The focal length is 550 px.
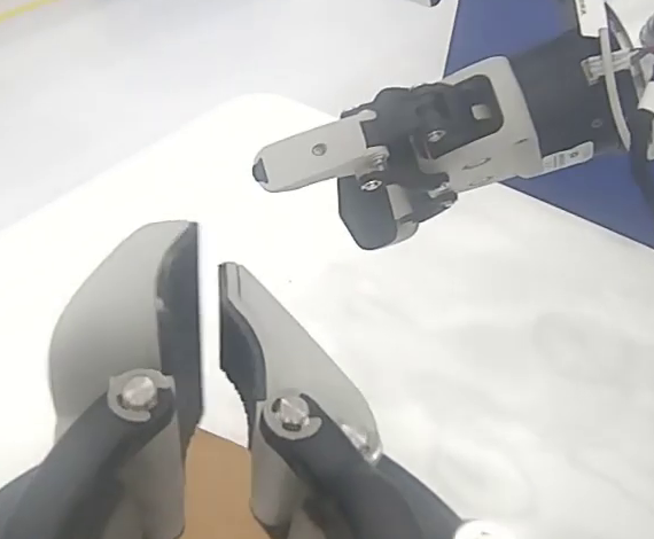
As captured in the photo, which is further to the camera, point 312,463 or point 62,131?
point 62,131

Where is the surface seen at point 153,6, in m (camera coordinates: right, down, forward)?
(-0.860, -1.332, 2.652)

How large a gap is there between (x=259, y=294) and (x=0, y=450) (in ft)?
1.082

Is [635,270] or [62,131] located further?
[62,131]

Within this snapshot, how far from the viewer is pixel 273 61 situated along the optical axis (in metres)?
2.228

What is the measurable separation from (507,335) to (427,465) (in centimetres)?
12.8

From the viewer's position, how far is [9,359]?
1.292ft

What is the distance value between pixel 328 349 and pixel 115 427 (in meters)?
0.344

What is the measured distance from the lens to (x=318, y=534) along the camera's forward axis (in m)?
0.082

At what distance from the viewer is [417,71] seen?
2.154 metres

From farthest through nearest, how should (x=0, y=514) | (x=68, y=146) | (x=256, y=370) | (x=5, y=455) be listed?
(x=68, y=146)
(x=5, y=455)
(x=256, y=370)
(x=0, y=514)

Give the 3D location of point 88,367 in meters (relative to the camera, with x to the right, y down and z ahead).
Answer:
(-0.044, 0.019, 0.097)

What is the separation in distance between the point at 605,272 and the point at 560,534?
0.764 feet

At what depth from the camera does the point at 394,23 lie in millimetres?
2444

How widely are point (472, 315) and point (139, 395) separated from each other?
1.290 ft

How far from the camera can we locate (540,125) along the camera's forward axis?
291 mm

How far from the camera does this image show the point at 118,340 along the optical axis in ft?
0.328

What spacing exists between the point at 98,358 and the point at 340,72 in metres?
2.196

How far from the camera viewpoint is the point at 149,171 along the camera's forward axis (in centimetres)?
56.9

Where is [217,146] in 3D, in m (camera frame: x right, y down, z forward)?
(-0.121, -0.138, 0.605)

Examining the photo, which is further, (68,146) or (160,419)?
(68,146)

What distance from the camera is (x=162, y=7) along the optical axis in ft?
8.630

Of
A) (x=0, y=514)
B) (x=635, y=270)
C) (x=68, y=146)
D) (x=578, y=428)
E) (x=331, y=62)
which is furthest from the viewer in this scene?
(x=331, y=62)
